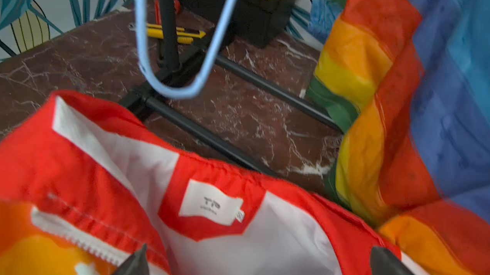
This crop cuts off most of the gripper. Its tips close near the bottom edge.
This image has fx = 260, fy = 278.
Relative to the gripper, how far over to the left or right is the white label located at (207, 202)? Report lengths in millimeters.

left by 44

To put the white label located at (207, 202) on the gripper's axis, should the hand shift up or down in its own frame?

down

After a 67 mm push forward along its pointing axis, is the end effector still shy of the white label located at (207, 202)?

Yes.

